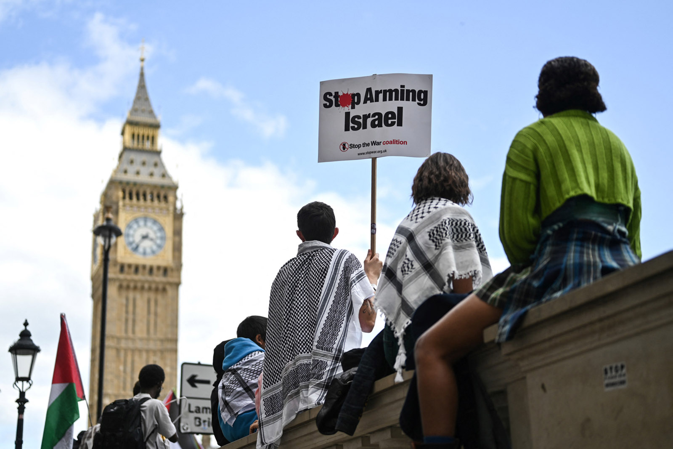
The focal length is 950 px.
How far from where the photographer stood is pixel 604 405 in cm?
239

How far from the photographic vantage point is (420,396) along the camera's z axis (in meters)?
2.83

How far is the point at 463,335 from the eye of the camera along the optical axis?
9.30 feet

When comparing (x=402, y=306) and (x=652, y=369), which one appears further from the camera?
(x=402, y=306)

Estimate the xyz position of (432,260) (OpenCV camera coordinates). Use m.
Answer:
(0.35, 0.13, 3.49)

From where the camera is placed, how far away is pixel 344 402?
3662 mm

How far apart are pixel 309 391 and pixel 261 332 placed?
146 cm

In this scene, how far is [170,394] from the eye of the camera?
1413 cm

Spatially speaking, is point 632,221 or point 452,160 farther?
point 452,160

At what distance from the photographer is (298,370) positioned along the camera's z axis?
4547 millimetres

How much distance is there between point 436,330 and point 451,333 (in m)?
0.04

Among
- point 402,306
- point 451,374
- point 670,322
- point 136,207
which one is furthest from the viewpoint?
point 136,207

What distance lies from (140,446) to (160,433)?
163 millimetres

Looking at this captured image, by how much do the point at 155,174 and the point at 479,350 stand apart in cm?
6536

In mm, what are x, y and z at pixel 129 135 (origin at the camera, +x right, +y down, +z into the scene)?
(-14941, -6401, 68812)

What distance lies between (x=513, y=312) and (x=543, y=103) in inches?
31.4

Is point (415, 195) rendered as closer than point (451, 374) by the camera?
No

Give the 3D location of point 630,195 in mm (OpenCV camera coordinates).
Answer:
(894, -88, 2902)

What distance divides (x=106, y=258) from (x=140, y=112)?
57.5 metres

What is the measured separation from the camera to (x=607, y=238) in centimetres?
275

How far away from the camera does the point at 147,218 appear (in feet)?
214

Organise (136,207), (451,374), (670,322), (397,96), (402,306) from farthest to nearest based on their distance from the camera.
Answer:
(136,207), (397,96), (402,306), (451,374), (670,322)

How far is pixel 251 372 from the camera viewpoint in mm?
5629
